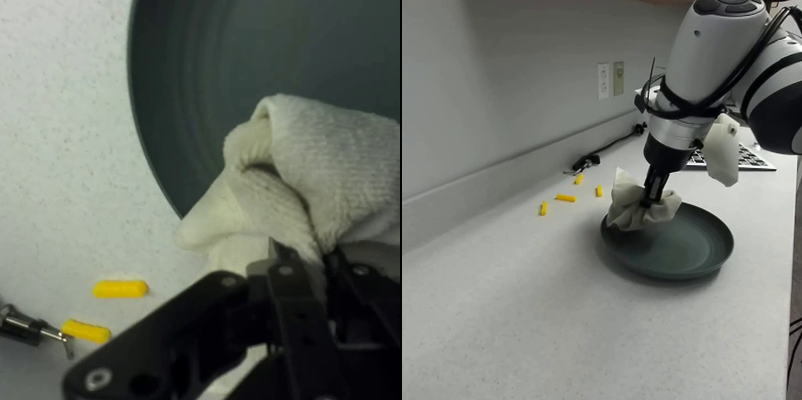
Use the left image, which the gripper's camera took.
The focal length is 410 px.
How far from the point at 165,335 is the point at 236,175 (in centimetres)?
7.1

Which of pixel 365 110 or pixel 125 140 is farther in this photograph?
pixel 125 140

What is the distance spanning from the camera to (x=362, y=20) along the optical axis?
0.18m

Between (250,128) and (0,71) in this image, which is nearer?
(250,128)

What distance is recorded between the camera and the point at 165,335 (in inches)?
3.85

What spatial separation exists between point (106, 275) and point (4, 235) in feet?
0.38

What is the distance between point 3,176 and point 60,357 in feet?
0.79

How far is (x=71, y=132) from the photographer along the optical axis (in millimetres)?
297

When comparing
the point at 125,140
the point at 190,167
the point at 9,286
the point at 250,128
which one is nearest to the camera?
the point at 250,128

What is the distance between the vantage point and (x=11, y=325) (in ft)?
1.51

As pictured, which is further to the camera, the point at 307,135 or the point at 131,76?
the point at 131,76

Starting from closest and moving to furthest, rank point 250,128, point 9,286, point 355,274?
point 355,274 → point 250,128 → point 9,286

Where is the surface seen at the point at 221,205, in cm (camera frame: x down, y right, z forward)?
(0.2, 0.9, 16.4)

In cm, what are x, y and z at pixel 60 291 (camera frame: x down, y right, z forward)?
(9.2, -14.0, 41.9)

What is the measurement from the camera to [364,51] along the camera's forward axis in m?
0.19

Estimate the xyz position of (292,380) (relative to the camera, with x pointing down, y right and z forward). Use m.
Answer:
(0.033, 0.017, 0.075)

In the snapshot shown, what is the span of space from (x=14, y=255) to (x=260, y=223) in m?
0.34

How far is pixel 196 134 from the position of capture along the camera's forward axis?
24.4 cm

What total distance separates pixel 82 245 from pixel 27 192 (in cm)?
6.5

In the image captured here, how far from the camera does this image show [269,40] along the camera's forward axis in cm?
20.3

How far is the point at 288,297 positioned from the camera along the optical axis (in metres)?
0.11

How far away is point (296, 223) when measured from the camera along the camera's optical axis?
141 mm

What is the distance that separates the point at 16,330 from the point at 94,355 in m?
0.42
